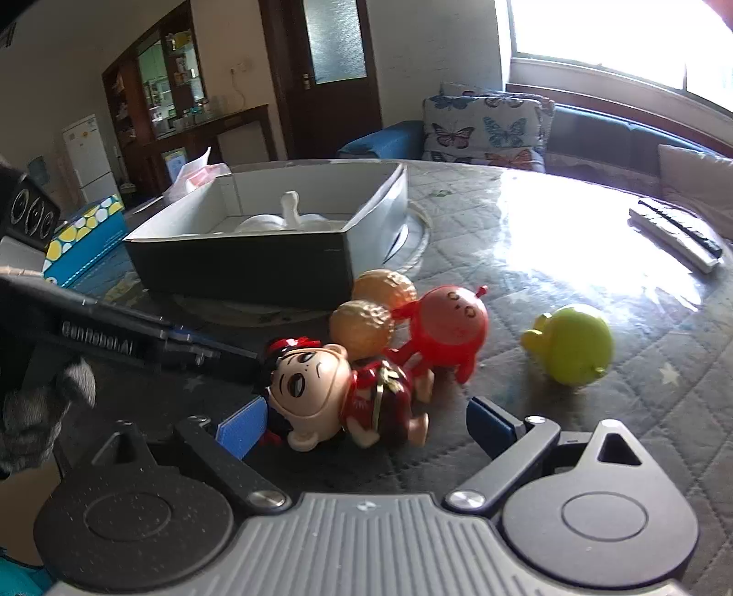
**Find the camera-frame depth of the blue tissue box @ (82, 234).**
0.432 metres

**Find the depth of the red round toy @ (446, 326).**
0.189 metres

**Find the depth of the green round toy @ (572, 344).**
0.165 metres

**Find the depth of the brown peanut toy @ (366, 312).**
0.214 metres

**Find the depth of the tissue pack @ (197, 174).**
0.543 metres

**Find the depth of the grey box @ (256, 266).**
0.265 metres

